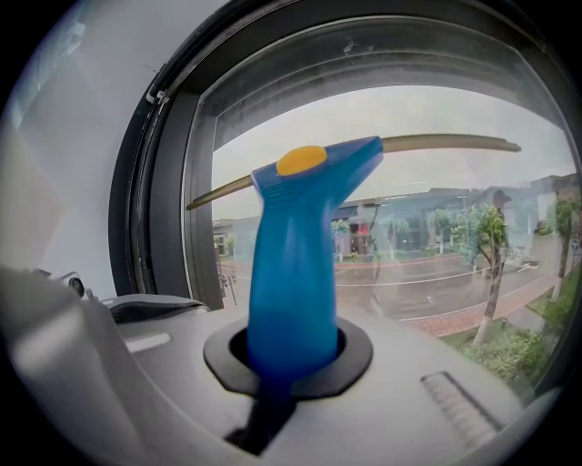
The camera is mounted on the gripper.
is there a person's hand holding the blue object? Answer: no, there's no hand in view.
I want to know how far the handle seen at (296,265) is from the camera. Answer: 54 millimeters
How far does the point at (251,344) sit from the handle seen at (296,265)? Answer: 47 millimeters
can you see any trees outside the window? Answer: yes, there are some
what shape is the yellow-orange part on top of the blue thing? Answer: it's a rounded oval.
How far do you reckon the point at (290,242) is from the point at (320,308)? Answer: 31 millimeters
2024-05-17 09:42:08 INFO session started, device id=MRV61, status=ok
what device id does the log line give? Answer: MRV61
